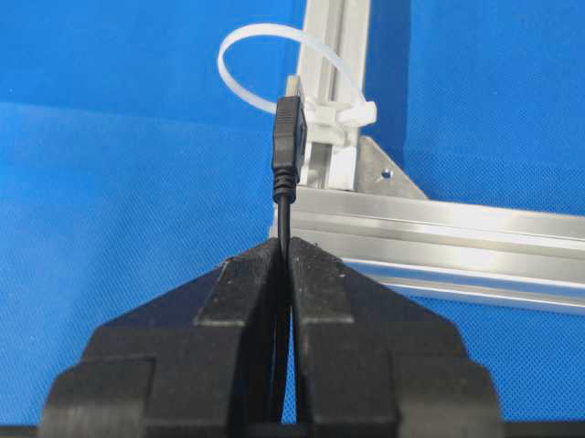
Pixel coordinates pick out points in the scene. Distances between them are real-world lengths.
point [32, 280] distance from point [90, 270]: 0.024 m
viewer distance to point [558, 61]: 0.295 m
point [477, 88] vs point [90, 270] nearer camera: point [90, 270]
